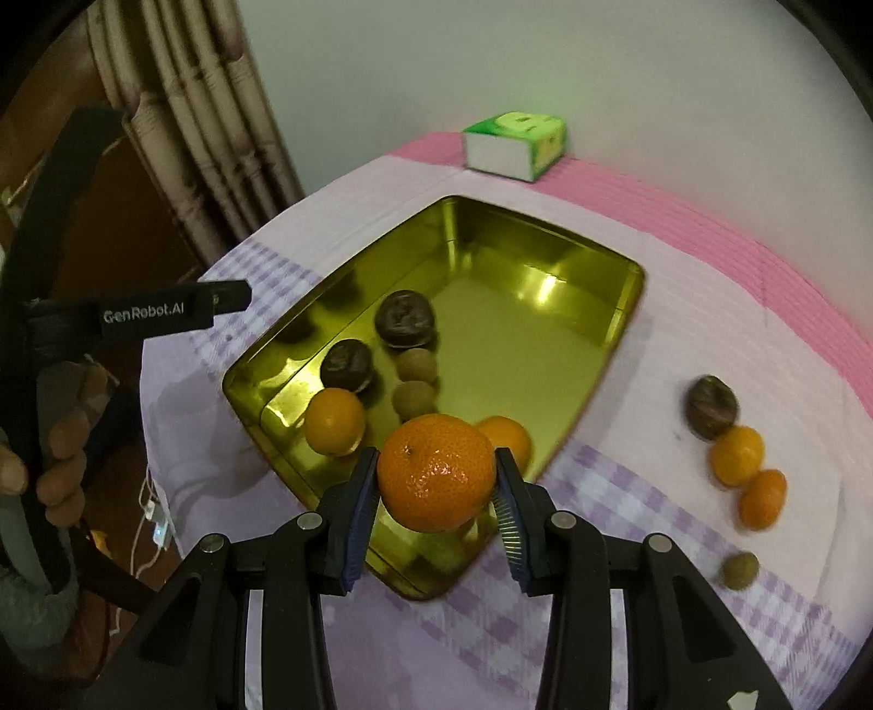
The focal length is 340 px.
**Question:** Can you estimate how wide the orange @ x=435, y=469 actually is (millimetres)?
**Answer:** 37 millimeters.

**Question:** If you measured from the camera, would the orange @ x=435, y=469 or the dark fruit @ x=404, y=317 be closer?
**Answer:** The orange.

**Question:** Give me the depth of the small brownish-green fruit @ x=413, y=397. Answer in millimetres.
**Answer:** 185 millimeters.

